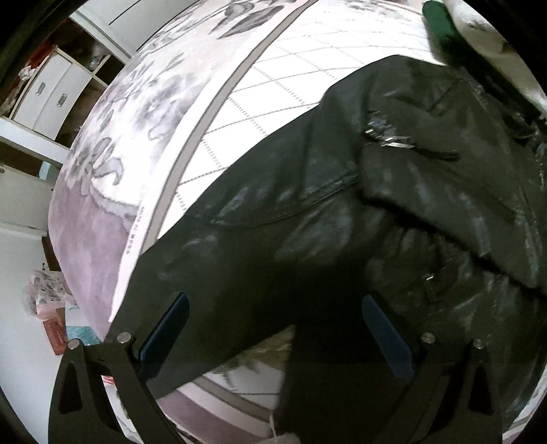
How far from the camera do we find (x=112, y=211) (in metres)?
0.25

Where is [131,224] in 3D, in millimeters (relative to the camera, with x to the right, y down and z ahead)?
(-192, -11, 236)

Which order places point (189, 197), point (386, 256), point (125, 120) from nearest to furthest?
point (386, 256) → point (189, 197) → point (125, 120)

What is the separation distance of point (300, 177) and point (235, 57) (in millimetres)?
262

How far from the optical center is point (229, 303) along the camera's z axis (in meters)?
0.17

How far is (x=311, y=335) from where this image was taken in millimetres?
158

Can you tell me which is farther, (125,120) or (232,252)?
(125,120)

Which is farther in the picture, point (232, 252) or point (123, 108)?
point (123, 108)

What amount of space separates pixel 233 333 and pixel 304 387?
80 millimetres

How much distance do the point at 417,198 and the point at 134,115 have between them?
45.2 cm

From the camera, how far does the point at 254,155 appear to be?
0.18 metres

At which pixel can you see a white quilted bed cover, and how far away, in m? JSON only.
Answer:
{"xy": [301, 68], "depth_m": 0.210}

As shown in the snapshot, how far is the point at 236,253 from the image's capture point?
17.4 centimetres

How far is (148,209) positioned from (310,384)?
0.854 feet

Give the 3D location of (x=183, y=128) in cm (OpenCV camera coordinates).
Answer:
(-12.3, -13.9, 24.0)

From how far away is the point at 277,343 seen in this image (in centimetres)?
16.3

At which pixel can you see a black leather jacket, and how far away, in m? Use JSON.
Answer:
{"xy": [342, 212], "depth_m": 0.165}

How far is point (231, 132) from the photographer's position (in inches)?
8.47

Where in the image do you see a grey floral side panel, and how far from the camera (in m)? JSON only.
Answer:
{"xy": [113, 143], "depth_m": 0.293}

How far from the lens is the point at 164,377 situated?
0.16 metres
